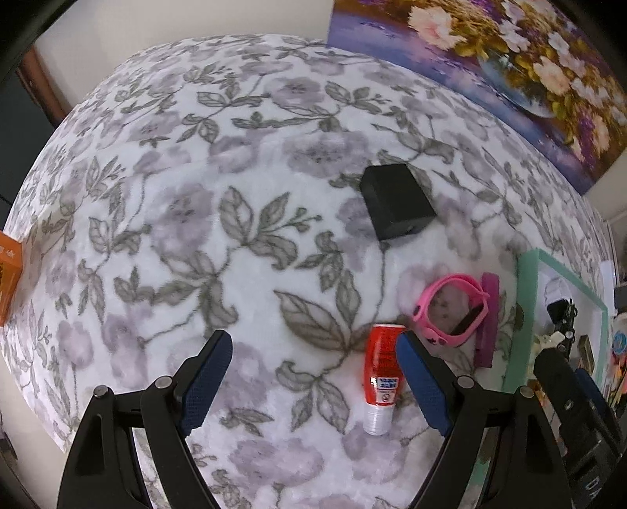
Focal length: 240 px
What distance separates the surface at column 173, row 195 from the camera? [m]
approx. 0.171 metres

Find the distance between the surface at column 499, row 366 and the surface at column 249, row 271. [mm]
approx. 229 millimetres

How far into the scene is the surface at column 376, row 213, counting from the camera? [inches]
approx. 6.4 inches

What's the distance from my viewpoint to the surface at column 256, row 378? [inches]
approx. 5.7 inches

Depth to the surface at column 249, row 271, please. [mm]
approx. 162 millimetres

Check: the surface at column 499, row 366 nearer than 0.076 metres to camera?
no

